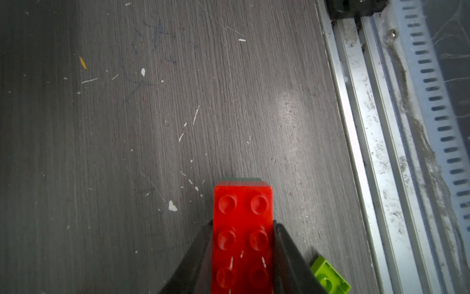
gripper-frame in-plane end effector move to the red brick at (241, 203) (inches; count right and up as positive) = [0.0, 1.1]
